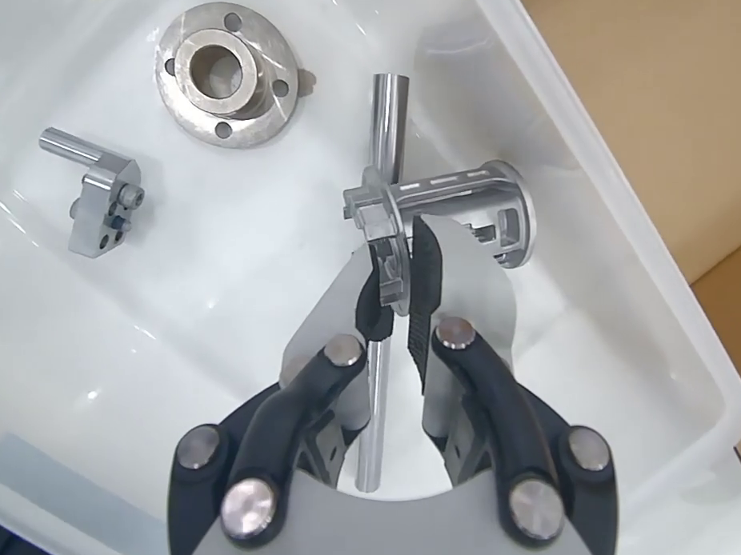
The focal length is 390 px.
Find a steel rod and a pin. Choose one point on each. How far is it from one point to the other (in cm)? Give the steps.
Steel rod: pixel (389, 126), depth ~ 15.8 cm
Pin: pixel (102, 196), depth ~ 15.6 cm
Gap in the image plane ~ 12.3 cm
Depth gap = 15.8 - 15.6 = 0.2 cm
Total distance = sqrt(gap in the image plane**2 + depth gap**2) = sqrt(12.3**2 + 0.2**2) = 12.3 cm
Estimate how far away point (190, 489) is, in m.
0.063
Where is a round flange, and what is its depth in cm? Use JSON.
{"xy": [224, 75], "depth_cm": 16.5}
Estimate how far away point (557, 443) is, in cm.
7.0
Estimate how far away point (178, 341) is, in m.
0.195
